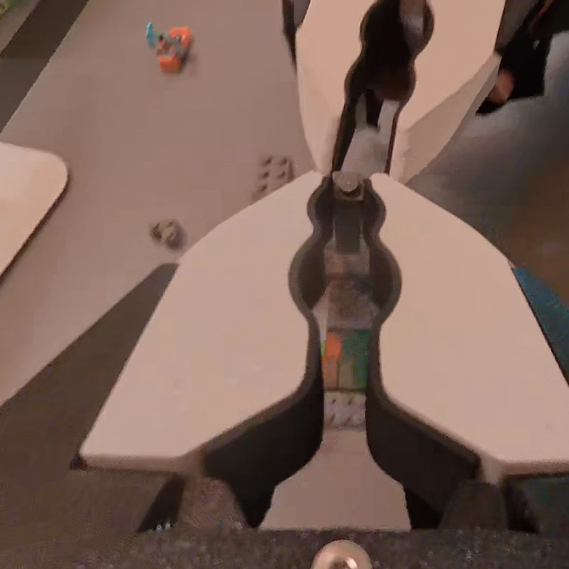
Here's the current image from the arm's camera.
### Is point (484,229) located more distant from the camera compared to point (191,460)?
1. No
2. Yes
2

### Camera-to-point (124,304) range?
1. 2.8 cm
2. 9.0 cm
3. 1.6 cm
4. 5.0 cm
2

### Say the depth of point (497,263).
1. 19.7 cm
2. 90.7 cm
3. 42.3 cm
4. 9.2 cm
4

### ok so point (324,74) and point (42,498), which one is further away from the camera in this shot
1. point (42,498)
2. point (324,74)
2

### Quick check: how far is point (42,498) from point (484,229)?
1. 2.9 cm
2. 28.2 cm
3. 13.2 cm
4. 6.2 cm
2

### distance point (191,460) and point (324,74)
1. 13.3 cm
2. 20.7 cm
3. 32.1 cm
1

